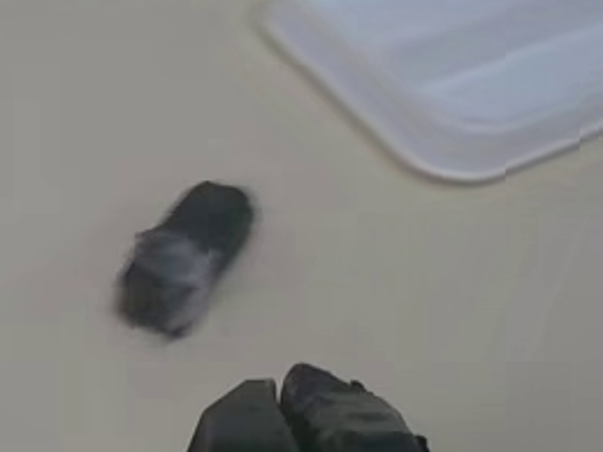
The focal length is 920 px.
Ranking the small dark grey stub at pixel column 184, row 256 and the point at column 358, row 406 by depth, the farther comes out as the small dark grey stub at pixel column 184, row 256.
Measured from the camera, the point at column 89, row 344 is 7 inches away.
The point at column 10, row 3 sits 10 inches from the camera.
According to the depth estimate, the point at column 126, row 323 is 8 inches from the camera.
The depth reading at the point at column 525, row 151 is 10 inches.
